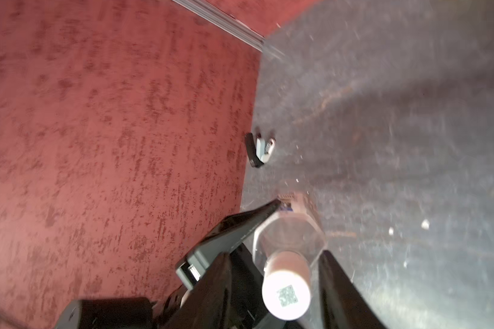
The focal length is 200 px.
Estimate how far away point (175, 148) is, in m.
0.607
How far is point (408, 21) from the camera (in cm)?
35.0
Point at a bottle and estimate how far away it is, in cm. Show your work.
Pixel: (290, 243)
Opposite edges: (269, 310), (304, 192)
Size in the image = √((304 − 269)² + (310 − 192)²) = 123 px
Physical size ≈ 10.1 cm
Distance = focal length × physical size ÷ size in the image = 200 × 10.1 ÷ 123 = 16.4 cm
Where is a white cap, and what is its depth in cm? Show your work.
Pixel: (286, 290)
Opposite edges: (262, 285), (310, 285)
Size in the image = 310 − 262 = 48 px
Physical size ≈ 2.8 cm
Distance = focal length × physical size ÷ size in the image = 200 × 2.8 ÷ 48 = 11.7 cm
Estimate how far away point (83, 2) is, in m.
0.477
